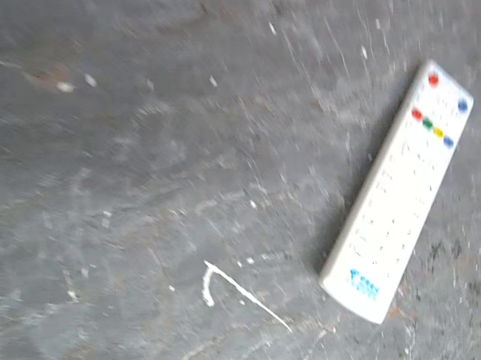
Would swinging the camera left bring the white remote control closer to the middle of the image?
No
If the centre marker had to be moved to sit on the white remote control, should the marker go right or left?
Right
